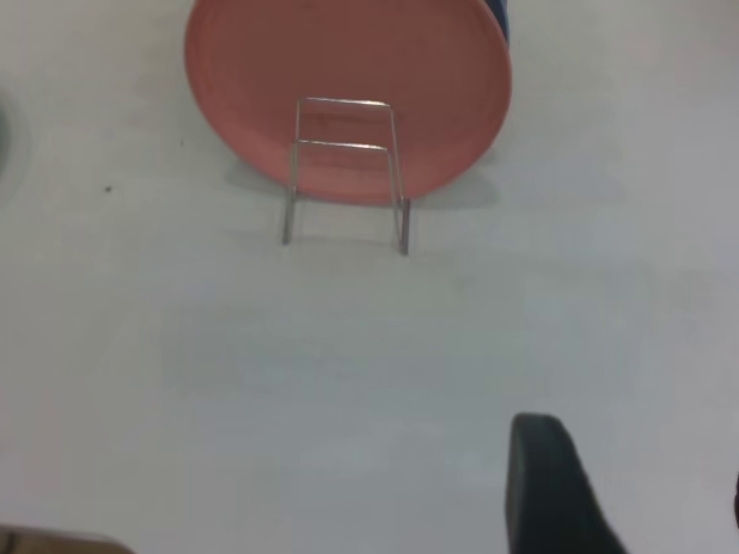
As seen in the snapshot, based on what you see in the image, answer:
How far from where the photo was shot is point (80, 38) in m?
0.636

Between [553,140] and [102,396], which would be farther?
[553,140]

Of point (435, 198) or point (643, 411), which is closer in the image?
point (643, 411)

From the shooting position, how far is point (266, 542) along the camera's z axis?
0.419 m

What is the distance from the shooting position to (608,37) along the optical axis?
643 millimetres

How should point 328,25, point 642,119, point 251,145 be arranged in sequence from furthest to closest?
point 642,119 > point 251,145 > point 328,25

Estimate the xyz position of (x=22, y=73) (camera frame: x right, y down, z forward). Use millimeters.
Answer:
(-290, -171, 613)

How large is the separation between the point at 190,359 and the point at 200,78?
182 mm

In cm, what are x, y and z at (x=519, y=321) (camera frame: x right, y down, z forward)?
(10.2, 3.1, 49.5)

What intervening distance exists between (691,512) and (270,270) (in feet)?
1.008

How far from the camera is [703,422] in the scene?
460 millimetres

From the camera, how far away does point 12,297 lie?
50.0 cm

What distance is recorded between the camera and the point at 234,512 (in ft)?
1.400

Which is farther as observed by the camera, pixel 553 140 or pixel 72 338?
pixel 553 140

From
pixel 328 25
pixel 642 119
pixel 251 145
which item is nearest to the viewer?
pixel 328 25

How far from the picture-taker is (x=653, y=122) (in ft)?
1.935

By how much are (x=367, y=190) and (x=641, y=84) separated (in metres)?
0.257

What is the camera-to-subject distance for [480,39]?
1.415ft

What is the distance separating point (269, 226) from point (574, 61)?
0.990 ft

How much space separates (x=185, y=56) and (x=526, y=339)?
283 millimetres

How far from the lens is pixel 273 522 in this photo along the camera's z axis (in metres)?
0.424

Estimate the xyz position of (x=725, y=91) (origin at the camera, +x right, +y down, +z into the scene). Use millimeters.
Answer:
(292, -153, 609)

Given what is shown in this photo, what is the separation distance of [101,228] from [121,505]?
205 mm
